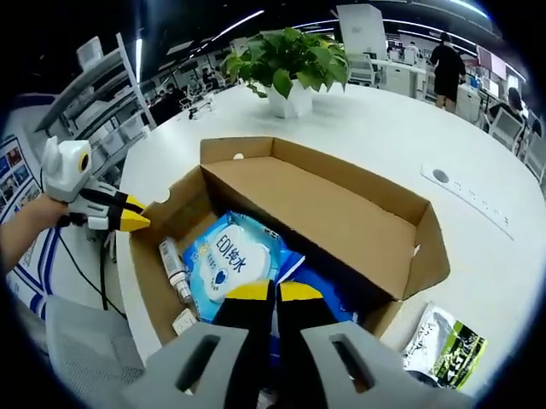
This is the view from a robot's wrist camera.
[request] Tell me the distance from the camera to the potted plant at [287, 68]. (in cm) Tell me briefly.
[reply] The depth of the potted plant at [287, 68] is 37.0 cm.
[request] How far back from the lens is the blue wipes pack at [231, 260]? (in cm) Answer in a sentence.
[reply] Measured from the camera, the blue wipes pack at [231, 260] is 15.2 cm away.
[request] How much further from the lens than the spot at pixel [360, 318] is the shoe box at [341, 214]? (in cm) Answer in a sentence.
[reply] The difference in camera distance, the shoe box at [341, 214] minus the spot at pixel [360, 318], is 6.5 cm.
